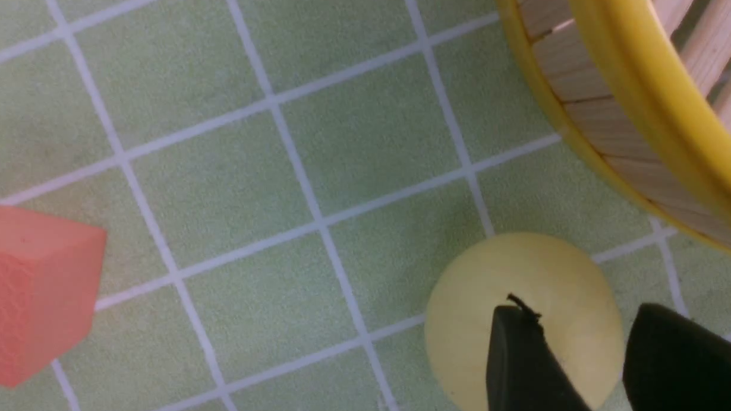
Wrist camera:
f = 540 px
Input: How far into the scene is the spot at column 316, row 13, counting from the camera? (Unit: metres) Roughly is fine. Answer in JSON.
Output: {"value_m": 0.16}
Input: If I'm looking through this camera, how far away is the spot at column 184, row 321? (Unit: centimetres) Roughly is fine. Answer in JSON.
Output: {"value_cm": 17}
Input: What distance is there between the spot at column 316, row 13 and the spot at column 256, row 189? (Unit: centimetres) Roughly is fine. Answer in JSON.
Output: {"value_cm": 5}
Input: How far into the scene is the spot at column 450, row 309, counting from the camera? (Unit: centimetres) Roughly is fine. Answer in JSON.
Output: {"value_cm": 14}
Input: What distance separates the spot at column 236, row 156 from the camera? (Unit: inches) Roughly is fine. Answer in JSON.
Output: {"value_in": 6}
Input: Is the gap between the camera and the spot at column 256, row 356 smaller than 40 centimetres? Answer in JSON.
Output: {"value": true}
